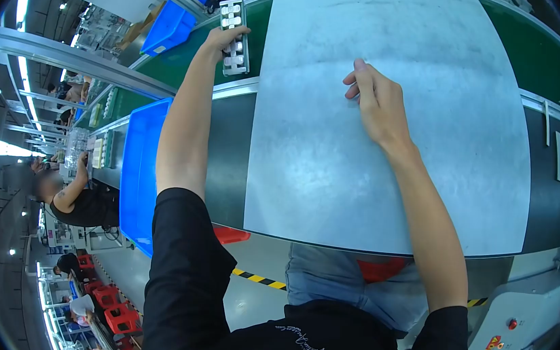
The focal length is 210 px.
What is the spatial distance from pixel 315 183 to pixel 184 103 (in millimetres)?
238

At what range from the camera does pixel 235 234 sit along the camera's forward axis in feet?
4.22

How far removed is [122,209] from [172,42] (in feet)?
2.11

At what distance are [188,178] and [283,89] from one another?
0.24m

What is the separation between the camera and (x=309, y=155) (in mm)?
342

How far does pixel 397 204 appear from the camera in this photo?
273 mm

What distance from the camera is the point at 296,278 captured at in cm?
51.0

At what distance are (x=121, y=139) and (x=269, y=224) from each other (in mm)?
958

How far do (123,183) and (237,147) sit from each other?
0.47 m

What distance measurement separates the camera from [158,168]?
0.23 metres

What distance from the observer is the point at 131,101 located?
1.13m

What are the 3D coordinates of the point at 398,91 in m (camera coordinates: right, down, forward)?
(0.159, -0.112, 0.231)

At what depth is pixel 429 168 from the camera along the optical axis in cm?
25.7

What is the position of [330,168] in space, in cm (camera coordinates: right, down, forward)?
(8.0, -1.1, 32.6)

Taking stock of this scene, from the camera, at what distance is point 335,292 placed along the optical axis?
446 millimetres

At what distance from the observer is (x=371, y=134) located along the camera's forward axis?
24.8 cm

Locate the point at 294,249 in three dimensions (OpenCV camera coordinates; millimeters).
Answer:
(40, 203, 543)

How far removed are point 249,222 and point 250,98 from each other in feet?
0.90
